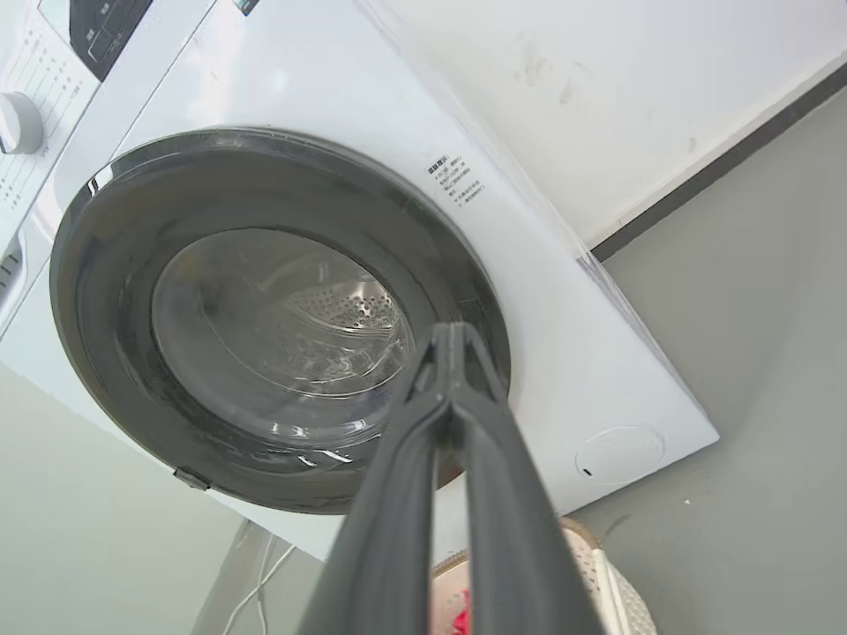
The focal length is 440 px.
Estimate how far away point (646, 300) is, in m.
0.873
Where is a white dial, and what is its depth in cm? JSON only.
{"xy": [20, 123], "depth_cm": 38.0}
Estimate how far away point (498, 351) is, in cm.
43.4
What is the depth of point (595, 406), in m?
0.526
